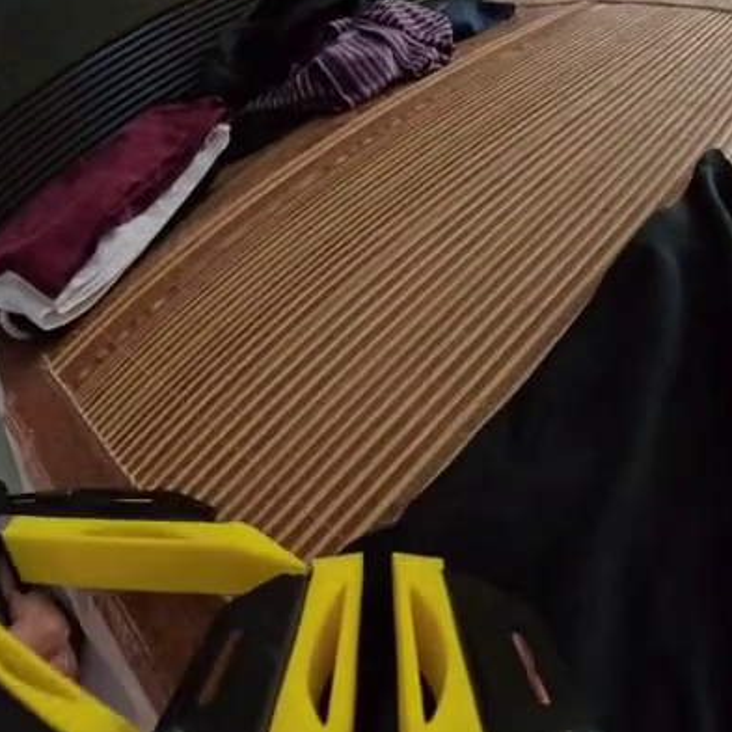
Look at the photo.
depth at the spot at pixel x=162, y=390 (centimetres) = 60
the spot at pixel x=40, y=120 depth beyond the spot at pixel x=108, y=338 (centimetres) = 46
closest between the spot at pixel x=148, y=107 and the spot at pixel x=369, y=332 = spot at pixel x=369, y=332
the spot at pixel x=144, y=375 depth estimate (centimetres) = 64
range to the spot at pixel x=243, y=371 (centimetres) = 57
